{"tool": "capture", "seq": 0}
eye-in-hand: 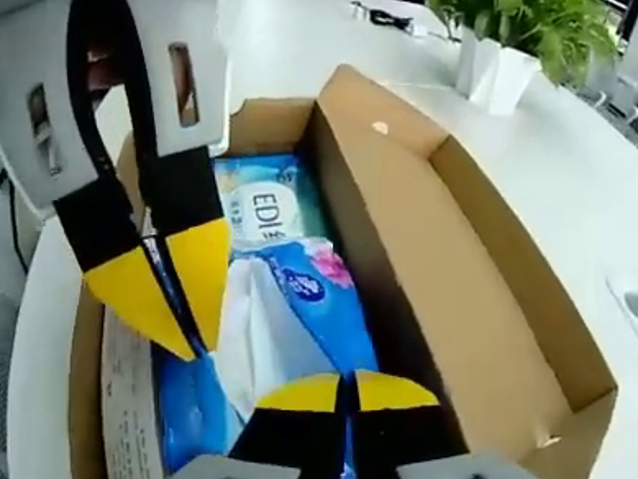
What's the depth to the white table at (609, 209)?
38.5 cm

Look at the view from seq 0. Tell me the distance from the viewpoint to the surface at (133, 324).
9.5 cm

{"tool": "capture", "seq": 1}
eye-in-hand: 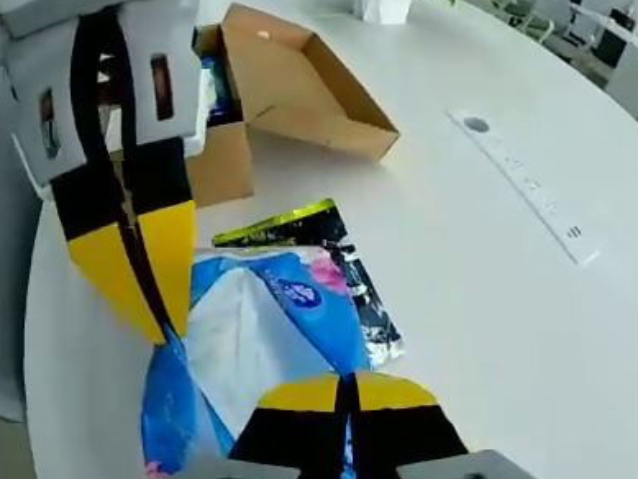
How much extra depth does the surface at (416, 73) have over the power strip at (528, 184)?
15.8 cm

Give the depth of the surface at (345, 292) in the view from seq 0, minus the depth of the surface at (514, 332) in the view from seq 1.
-10.8 cm

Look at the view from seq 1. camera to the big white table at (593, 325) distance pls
26.1 cm

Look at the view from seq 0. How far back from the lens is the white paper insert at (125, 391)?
13.3 cm

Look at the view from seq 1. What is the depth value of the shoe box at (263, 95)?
32.8 cm

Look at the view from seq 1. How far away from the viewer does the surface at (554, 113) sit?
49.9 cm

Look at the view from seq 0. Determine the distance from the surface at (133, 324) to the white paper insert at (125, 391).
6.7 cm

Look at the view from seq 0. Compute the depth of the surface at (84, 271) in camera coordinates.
8.4 cm

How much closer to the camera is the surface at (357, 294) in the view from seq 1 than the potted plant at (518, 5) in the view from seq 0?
6.8 cm

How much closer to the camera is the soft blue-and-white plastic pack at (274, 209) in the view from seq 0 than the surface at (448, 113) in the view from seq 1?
19.1 cm

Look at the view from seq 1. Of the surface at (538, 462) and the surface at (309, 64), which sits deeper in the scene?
the surface at (309, 64)

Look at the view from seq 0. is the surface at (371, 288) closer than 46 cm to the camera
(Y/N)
Y

